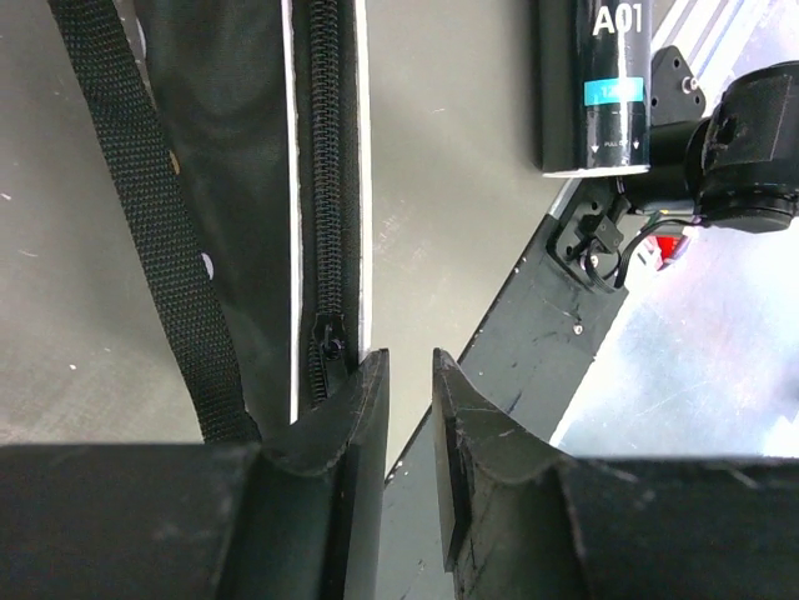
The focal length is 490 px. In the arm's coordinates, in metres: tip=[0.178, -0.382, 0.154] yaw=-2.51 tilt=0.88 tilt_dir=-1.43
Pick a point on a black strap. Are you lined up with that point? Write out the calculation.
Black strap: pixel (104, 63)
Spot straight below the gripper: (287, 308)
Offset right in the image ≈ -0.077 m
Offset up in the image ≈ 0.090 m
Image right, in the arm's axes = (cos(yaw), sin(yaw)) = (cos(-2.51), sin(-2.51)) = (-0.807, -0.590)
Image up, in the arm's axes = (-sin(yaw), cos(yaw)) = (0.590, -0.807)
Move = offset right × image right + offset up × image up = -0.077 × (-0.807, -0.590) + 0.090 × (0.590, -0.807) = (0.115, -0.027) m
Target = tip + move = (0.178, -0.382) + (0.115, -0.027) = (0.293, -0.409) m
Distance to move = √(0.115² + (-0.027)²) = 0.118 m
Lined up (within 0.02 m)? 0.118 ≥ 0.02, so no
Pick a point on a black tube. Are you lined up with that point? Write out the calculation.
Black tube: pixel (594, 40)
Spot straight below the gripper: (287, 308)
Offset right in the image ≈ 0.170 m
Offset up in the image ≈ 0.152 m
Image right, in the arm's axes = (cos(yaw), sin(yaw)) = (cos(-2.51), sin(-2.51)) = (-0.807, -0.590)
Image up, in the arm's axes = (-sin(yaw), cos(yaw)) = (0.590, -0.807)
Move = offset right × image right + offset up × image up = 0.170 × (-0.807, -0.590) + 0.152 × (0.590, -0.807) = (-0.048, -0.223) m
Target = tip + move = (0.178, -0.382) + (-0.048, -0.223) = (0.130, -0.605) m
Distance to move = √((-0.048)² + (-0.223)²) = 0.228 m
Lined up (within 0.02 m)? 0.228 ≥ 0.02, so no
